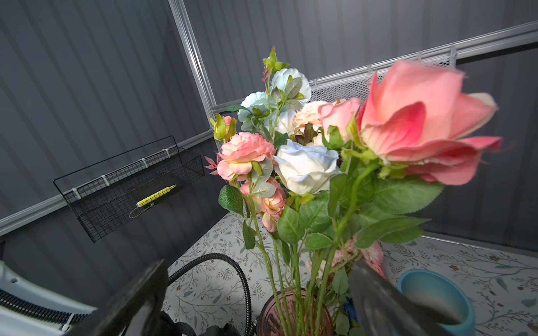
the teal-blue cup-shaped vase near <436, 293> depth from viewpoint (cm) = 26.1
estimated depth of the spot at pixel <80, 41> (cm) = 58.0
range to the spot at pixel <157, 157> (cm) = 73.6
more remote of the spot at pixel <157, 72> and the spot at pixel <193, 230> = spot at pixel <193, 230>
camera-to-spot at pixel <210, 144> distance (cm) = 95.8
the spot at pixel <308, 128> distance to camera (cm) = 27.0
